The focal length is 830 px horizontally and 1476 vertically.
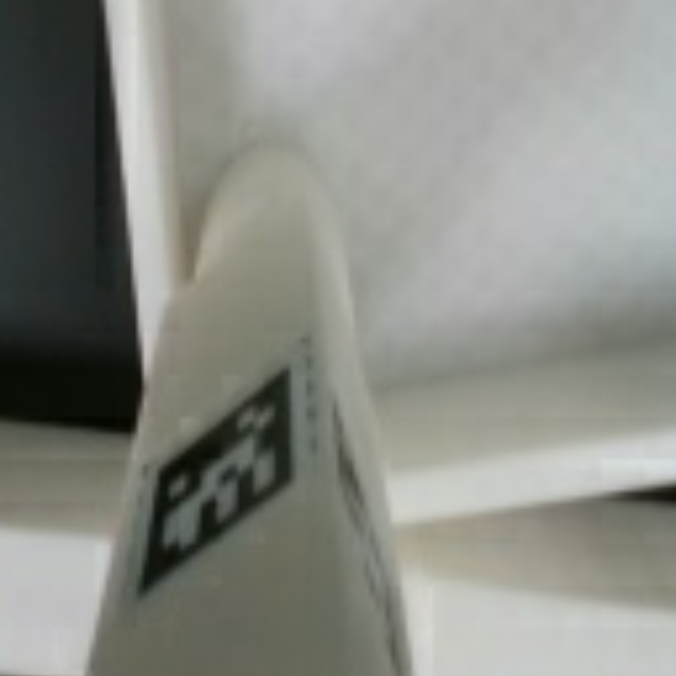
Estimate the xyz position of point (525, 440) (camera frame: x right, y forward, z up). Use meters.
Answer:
(0.041, 0.185, -0.013)

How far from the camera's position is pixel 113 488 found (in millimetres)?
177

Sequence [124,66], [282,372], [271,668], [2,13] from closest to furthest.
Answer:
[271,668], [282,372], [124,66], [2,13]

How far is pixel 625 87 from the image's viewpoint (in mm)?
185

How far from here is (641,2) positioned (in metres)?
0.182

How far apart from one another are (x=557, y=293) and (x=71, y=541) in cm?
11.1

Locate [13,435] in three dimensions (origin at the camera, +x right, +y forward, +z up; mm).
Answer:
(-74, 185, -12)

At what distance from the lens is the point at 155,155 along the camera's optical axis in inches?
6.10

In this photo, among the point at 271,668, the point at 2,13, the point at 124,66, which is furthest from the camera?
the point at 2,13

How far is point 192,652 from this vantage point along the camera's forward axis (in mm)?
78

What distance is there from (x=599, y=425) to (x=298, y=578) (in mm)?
126

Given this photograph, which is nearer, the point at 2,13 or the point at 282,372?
the point at 282,372

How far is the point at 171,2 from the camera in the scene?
17.4 centimetres

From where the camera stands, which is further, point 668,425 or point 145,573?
point 668,425

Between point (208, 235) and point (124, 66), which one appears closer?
point (124, 66)

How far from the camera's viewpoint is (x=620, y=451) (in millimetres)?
184

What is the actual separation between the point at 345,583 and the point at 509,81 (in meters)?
0.120

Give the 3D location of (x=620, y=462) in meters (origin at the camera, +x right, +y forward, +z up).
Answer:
(0.060, 0.183, -0.015)

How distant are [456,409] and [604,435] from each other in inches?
1.23

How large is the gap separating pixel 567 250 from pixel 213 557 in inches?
4.90

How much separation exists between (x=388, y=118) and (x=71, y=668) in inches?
3.71

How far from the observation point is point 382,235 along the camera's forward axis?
7.39 inches

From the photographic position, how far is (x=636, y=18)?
0.183 metres
